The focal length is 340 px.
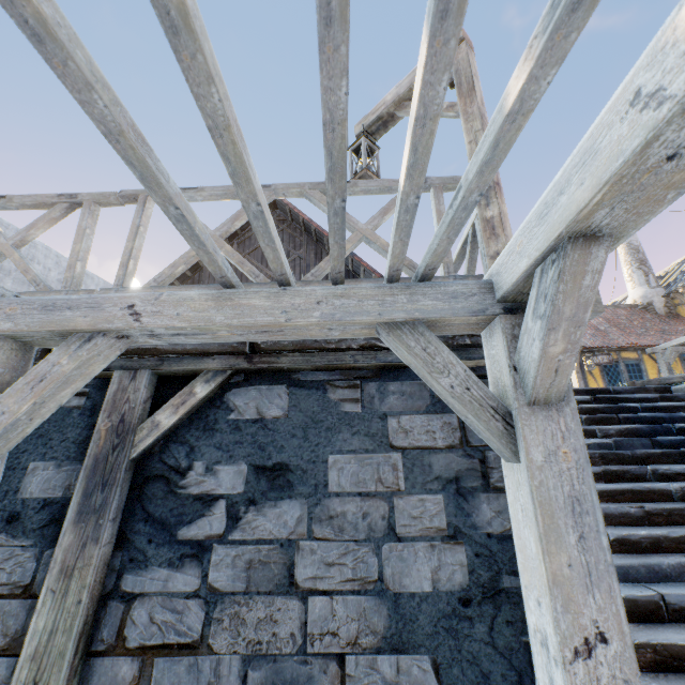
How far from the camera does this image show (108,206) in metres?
3.06

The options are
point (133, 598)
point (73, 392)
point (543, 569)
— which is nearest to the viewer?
point (543, 569)

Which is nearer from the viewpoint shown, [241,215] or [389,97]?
[241,215]

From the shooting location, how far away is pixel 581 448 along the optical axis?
143cm

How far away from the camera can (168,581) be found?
6.39ft

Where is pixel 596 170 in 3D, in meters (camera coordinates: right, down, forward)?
(0.72, -0.49, 0.97)

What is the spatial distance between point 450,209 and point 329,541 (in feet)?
6.16

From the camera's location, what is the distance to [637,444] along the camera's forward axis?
473cm

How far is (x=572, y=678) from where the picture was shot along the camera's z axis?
1.19 meters

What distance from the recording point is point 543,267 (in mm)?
1315

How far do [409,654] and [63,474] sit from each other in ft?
7.70

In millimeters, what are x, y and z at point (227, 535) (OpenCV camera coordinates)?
(-687, 1153, 2045)

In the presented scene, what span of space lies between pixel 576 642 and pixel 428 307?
138 centimetres

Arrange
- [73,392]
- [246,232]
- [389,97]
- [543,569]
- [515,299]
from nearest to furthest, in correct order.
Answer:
[543,569] → [515,299] → [73,392] → [389,97] → [246,232]

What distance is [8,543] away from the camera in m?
2.07

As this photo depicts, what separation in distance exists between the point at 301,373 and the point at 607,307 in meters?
19.8

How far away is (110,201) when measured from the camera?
298 centimetres

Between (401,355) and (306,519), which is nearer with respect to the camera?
(401,355)

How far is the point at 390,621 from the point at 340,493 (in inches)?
26.6

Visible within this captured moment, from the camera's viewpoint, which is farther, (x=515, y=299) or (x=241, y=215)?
(x=241, y=215)

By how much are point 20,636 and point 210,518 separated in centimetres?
109

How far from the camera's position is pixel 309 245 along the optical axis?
9.53 metres

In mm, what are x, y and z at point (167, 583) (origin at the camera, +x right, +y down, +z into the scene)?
(-992, 1369, 1942)
